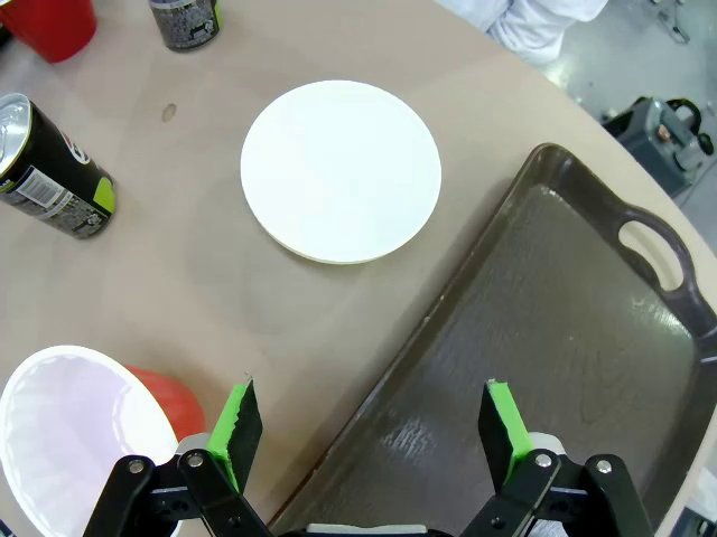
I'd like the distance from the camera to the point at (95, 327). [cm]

From the viewpoint of this photo, the point at (95, 327) is 23 centimeters away.

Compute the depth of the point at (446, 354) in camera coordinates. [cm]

The camera is separated from the point at (446, 354) by 26 centimeters.

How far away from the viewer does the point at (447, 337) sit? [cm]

Measured from the camera, the point at (447, 337) is 26 centimeters away.

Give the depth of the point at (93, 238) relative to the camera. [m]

Relative to the camera, the point at (93, 238) sits at a depth of 0.24 meters.

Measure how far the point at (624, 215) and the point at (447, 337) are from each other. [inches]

Measured point to point, the point at (624, 215) and the point at (447, 337) are 7 inches apart.

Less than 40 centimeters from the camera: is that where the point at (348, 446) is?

Yes.

